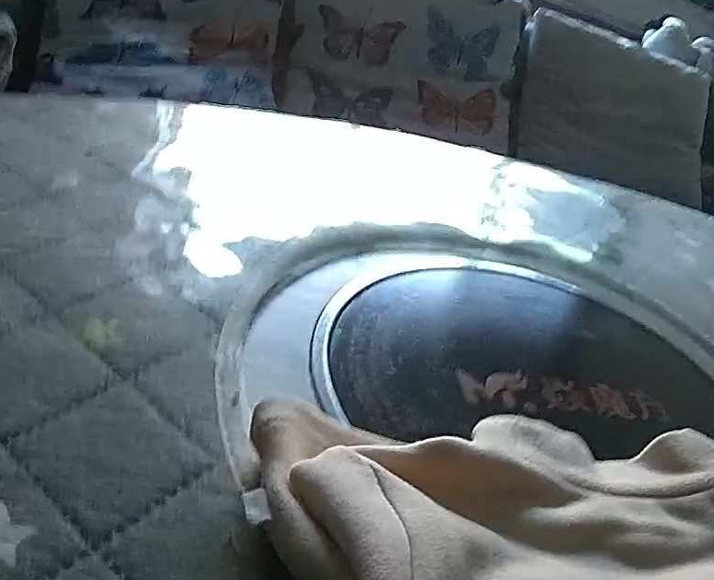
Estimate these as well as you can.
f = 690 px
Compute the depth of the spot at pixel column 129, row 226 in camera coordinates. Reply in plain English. The camera sees the spot at pixel column 129, row 226 at a depth of 0.346 metres.
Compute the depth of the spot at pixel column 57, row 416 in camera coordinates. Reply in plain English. The camera sees the spot at pixel column 57, row 416 at a depth of 0.219 metres.
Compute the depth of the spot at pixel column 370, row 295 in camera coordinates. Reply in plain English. The camera sees the spot at pixel column 370, row 295 at a depth of 0.337 metres.
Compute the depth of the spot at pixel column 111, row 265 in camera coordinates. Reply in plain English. The camera sees the spot at pixel column 111, row 265 at a depth of 0.311 metres.
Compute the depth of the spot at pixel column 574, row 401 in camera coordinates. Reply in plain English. The camera sees the spot at pixel column 574, row 401 at a depth of 0.298 metres.
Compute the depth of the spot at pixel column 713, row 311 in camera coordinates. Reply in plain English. The camera sees the spot at pixel column 713, row 311 at a depth of 0.429 metres.
